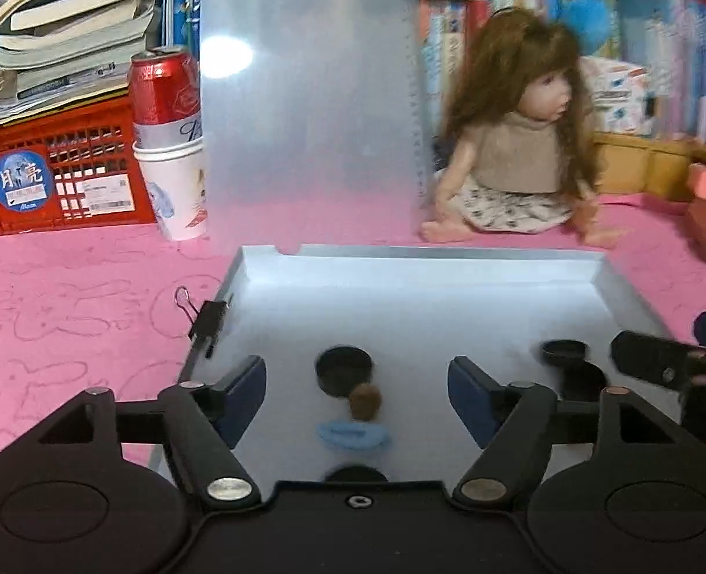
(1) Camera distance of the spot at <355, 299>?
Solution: 32.0 centimetres
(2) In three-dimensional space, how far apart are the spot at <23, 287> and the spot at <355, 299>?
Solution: 31.9 centimetres
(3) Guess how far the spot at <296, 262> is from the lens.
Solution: 33.1 centimetres
